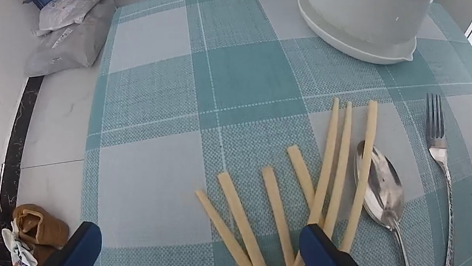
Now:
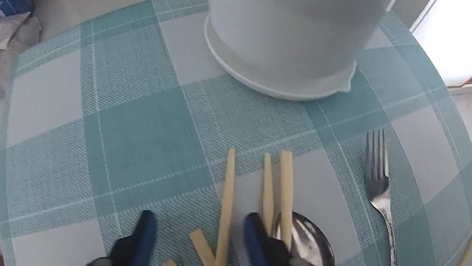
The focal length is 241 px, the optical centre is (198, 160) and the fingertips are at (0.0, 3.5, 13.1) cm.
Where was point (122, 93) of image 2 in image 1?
[228, 39]
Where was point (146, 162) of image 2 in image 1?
[250, 90]
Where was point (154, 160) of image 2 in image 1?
[256, 89]
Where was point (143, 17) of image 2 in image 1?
out of view
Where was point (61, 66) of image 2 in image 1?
[165, 17]
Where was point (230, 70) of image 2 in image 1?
[320, 32]
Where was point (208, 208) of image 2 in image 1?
[302, 131]
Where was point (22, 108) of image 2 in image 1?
[126, 45]
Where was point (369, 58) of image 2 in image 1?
[427, 44]
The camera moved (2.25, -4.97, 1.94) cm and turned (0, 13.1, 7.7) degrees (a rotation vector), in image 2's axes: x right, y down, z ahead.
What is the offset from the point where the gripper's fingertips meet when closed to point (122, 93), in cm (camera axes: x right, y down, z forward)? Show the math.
Same point in image 1: (228, 39)
Lens distortion: too large to triangulate
Depth ≈ 15.2 cm
Right of the camera ≈ -5.1 cm
Down from the camera ≈ -4.5 cm
From the fingertips = (right, down, depth) - fingertips = (-5.1, -4.5, 15.2) - (0.0, 3.5, 13.1) = (-5.1, -8.0, 2.1) cm
If I closed now, would that point be between the fingertips? no
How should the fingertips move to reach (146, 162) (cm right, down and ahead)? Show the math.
Same point in image 1: (250, 90)
Lens distortion: small
Corrected for the turn = (250, 90) rotated by (0, -13.1, -7.7) degrees = (185, 89)
Disparity in y = 89 - 162 = -73 px
Pixels from centre = 89 - 160 = -71 px
Depth = (focal length × move down - pixels from centre × move ahead) / disparity = (241 × (-4.97) - (-71) × 1.94) / (-73) = (-1197.77 - (-137.74)) / (-73) = -1060.03 / (-73) = 14.5 cm
Right of the camera = (x - centre x) × depth / focal length = (146 - 198) × 14.5 / 241 = -3.1 cm
Down from the camera = (y - centre y) × depth / focal length = (162 - 160) × 14.5 / 241 = 0.1 cm
From the fingertips = (right, down, depth) - fingertips = (-3.1, 0.1, 14.5) - (0.0, 3.5, 13.1) = (-3.1, -3.4, 1.4) cm
If I closed now, would that point be between the fingertips? no
